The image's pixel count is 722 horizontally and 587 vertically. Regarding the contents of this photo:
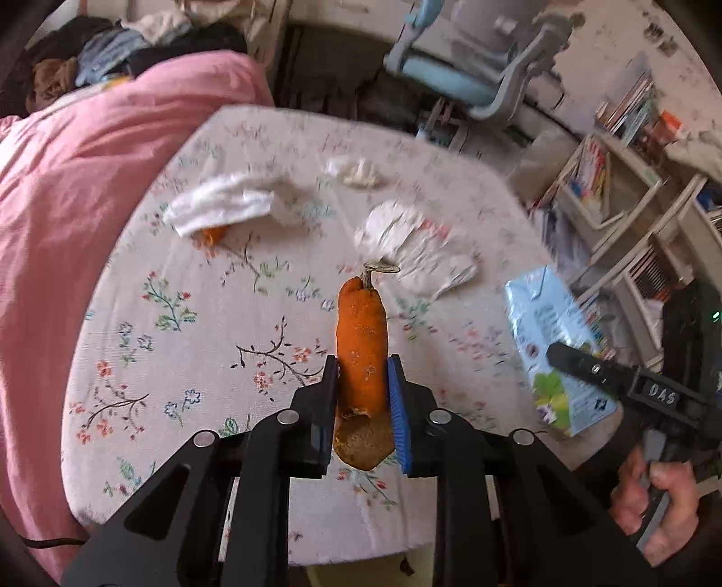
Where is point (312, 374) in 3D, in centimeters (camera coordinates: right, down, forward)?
(-2.7, 4.6, 15.4)

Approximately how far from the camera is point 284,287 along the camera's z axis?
7.19 inches

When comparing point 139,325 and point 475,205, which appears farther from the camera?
point 475,205

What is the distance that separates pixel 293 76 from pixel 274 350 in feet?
5.16

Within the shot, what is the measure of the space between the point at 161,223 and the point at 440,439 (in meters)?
0.23

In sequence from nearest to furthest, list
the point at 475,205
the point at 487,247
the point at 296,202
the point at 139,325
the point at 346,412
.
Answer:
the point at 346,412
the point at 139,325
the point at 296,202
the point at 487,247
the point at 475,205

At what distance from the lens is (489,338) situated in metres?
0.21

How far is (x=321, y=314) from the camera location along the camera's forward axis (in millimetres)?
179

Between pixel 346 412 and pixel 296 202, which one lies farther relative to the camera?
pixel 296 202

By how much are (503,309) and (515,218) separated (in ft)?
0.66

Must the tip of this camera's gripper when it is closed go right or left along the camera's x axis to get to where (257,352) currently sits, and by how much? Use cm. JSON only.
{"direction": "left", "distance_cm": 5.8}

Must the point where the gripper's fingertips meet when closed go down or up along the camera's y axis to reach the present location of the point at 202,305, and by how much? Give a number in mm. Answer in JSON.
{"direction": "up", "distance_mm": 28}

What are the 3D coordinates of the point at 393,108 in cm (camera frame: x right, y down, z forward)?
(17.3, -93.8, 117.0)

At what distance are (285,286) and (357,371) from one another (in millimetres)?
91

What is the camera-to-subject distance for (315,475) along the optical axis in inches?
2.61

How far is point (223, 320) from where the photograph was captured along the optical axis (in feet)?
0.51

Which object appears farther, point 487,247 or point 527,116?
point 527,116

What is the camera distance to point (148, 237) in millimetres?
165

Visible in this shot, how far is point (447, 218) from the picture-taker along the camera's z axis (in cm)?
29.3

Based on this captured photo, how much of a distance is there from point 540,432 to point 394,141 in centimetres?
40.9

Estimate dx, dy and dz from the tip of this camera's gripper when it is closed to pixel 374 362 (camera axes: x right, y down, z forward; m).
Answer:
(0.007, -0.005, -0.012)

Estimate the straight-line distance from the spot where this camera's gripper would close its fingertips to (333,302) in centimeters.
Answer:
6.6

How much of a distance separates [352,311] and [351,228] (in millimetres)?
119

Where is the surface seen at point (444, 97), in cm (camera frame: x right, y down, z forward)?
(28.1, -64.3, 71.4)

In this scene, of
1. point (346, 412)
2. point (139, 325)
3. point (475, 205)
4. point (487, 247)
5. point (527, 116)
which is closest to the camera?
point (346, 412)

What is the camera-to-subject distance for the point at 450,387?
0.571 feet

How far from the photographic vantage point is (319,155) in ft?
0.96
